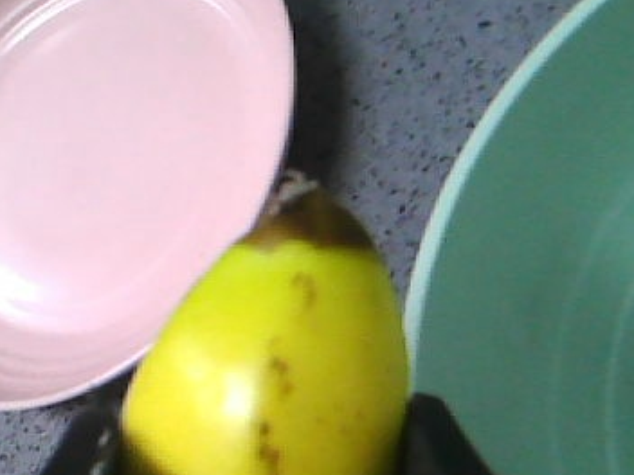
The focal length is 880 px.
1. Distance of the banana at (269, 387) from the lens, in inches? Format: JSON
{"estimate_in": 3.7}
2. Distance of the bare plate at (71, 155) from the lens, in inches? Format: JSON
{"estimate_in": 13.3}
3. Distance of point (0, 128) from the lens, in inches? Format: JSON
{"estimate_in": 14.1}
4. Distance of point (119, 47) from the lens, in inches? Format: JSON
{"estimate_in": 13.6}
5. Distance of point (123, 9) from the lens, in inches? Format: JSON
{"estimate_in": 13.7}
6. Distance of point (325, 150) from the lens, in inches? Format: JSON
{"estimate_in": 11.7}
